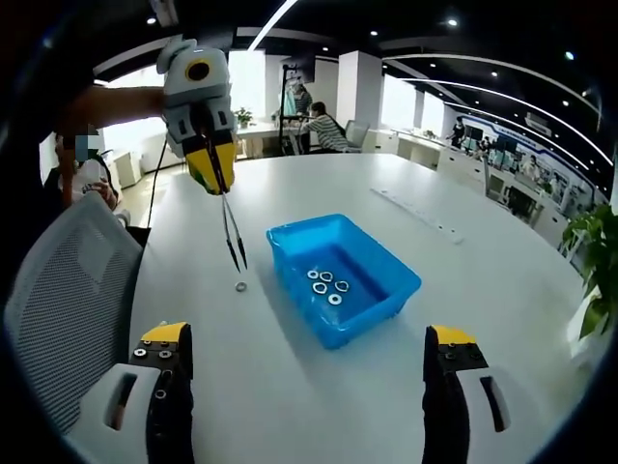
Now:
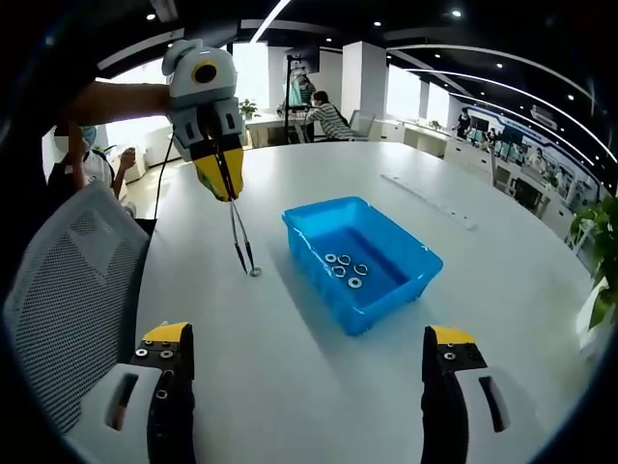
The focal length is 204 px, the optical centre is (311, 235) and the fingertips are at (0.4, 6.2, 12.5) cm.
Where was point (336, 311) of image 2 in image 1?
[315, 327]
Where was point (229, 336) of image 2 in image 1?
[216, 347]
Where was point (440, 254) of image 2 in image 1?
[420, 272]
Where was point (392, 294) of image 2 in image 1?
[371, 310]
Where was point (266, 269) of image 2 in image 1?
[250, 284]
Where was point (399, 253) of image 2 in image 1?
[380, 271]
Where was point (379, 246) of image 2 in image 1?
[361, 263]
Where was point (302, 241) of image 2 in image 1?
[285, 259]
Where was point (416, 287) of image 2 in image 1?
[395, 304]
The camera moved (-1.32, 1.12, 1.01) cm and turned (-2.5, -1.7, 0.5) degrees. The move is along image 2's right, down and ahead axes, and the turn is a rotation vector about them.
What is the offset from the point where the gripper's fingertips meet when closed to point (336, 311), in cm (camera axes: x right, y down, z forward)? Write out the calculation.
Match in image 1: (315, 327)
Lens distortion: too large to triangulate
Depth by eye ≈ 18.4 cm
Right of the camera ≈ 2.4 cm
Down from the camera ≈ 7.2 cm
From the fingertips = (right, down, depth) − fingertips = (2.4, 7.2, 18.4) − (0.4, 6.2, 12.5) = (2.0, 1.0, 5.9) cm
Between the fingers? no
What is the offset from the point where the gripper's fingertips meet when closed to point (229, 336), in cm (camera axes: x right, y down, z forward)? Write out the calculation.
Match in image 1: (216, 347)
Lens distortion: too large to triangulate
Depth by eye ≈ 16.9 cm
Right of the camera ≈ -7.9 cm
Down from the camera ≈ 9.8 cm
From the fingertips = (right, down, depth) − fingertips = (-7.9, 9.8, 16.9) − (0.4, 6.2, 12.5) = (-8.3, 3.6, 4.4) cm
Between the fingers? no
